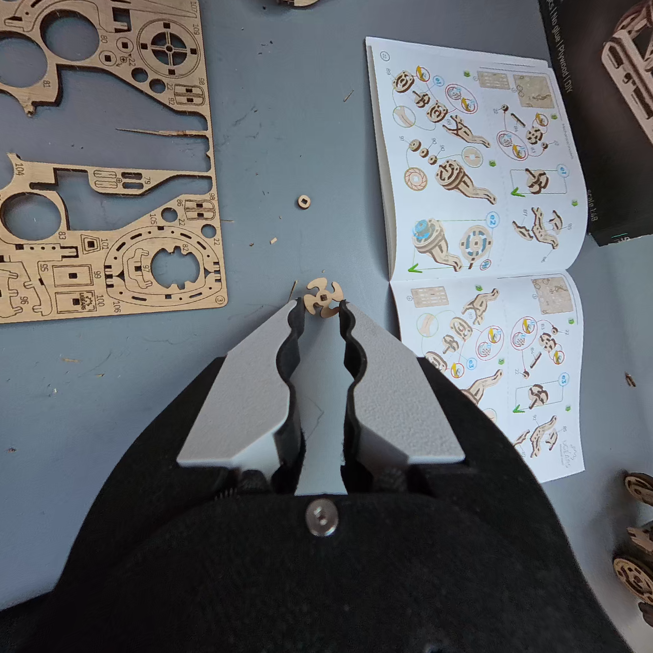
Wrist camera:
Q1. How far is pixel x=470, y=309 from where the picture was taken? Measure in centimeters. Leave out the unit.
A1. 17.9

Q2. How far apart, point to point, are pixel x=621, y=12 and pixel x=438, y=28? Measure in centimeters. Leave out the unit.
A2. 10.3

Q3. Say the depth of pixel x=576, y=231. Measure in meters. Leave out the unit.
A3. 0.187

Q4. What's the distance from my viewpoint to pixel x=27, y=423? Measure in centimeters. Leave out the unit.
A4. 13.3

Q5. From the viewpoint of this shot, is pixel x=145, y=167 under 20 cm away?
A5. yes

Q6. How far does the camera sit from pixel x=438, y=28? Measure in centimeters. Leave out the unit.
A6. 18.3

